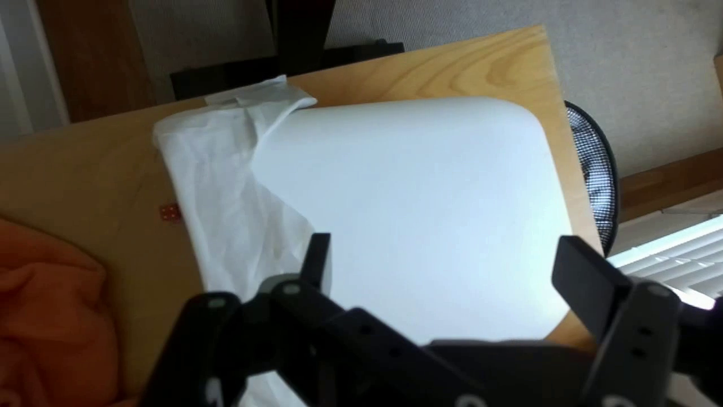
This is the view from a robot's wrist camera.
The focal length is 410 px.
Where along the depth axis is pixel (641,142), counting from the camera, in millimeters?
roughly 1439 mm
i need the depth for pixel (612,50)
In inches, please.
roughly 55.4 in
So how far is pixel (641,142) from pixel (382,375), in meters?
roughly 1.683 m
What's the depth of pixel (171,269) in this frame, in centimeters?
roughly 42.4 cm
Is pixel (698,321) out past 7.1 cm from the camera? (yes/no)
yes
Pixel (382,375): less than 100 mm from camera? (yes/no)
yes
